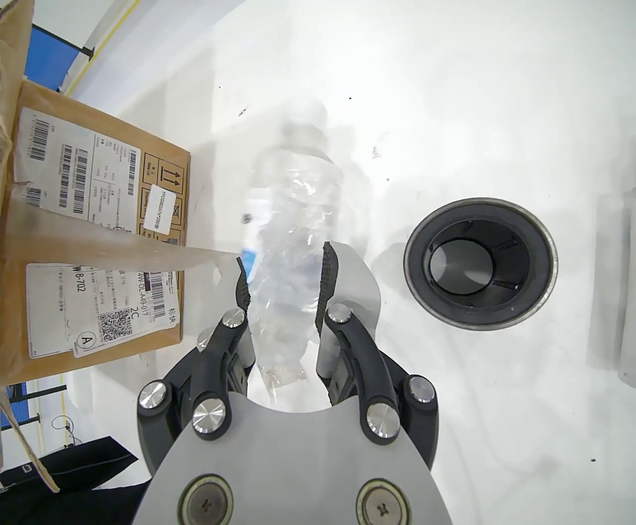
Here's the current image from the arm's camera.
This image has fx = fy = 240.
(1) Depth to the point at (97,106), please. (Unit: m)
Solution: That's 2.159 metres.
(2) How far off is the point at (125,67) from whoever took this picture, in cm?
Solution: It's roughly 192.1 centimetres from the lens.
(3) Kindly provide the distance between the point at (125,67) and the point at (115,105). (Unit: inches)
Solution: Approximately 13.4 inches.
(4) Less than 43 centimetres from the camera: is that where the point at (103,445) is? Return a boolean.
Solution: false
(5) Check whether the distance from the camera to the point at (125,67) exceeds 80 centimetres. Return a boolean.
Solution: true
